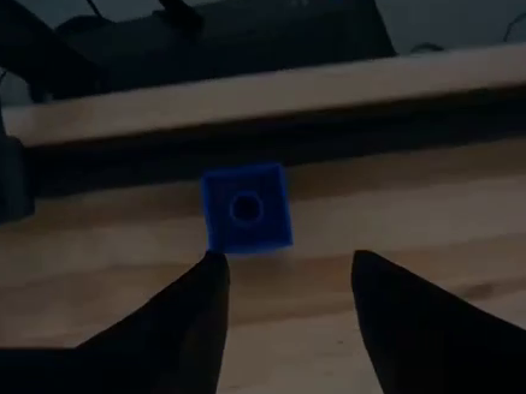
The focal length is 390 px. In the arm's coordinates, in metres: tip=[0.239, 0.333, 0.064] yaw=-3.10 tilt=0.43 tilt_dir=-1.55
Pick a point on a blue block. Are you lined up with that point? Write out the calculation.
Blue block: at (244, 190)
Spot straight below the gripper: (281, 259)
Error right in the picture ≈ -0.015 m
Error up in the picture ≈ 0.027 m
Picture right, in the arm's axes = (cos(yaw), sin(yaw)) = (cos(-3.10), sin(-3.10)) = (-0.999, -0.042)
Picture up, in the arm's axes = (-sin(yaw), cos(yaw)) = (0.042, -0.999)
Move = error right × picture right + error up × picture up = -0.015 × (-0.999, -0.042) + 0.027 × (0.042, -0.999) = (0.016, -0.026) m
New position = tip + move = (0.239, 0.333) + (0.016, -0.026) = (0.255, 0.307) m
Distance to move = √(0.016² + (-0.026)²) = 0.031 m
Lined up (within 0.02 m)? 0.031 ≥ 0.02, so no
